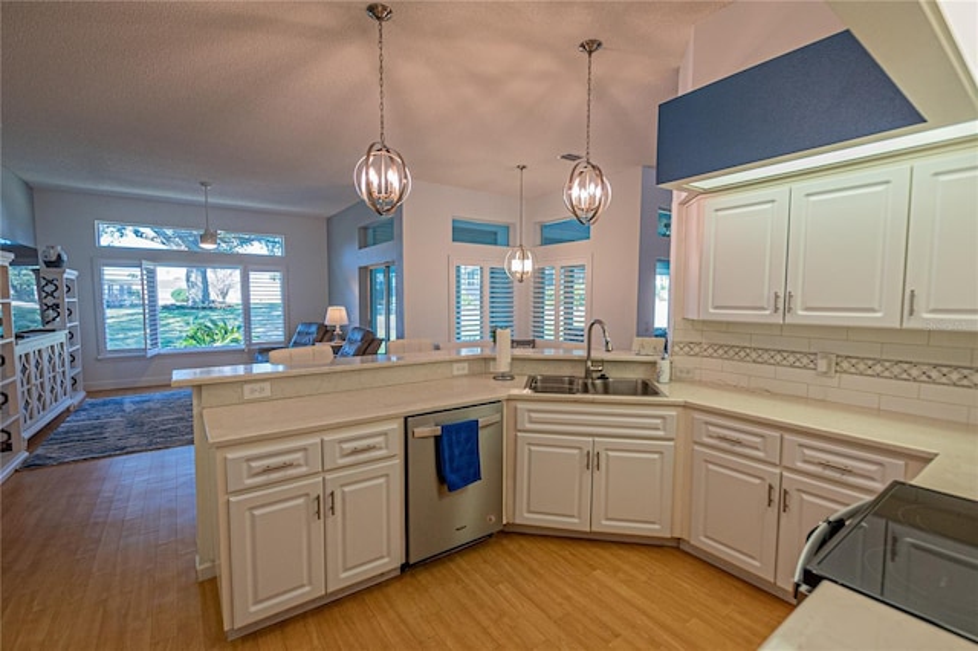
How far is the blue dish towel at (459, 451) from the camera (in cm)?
240.8
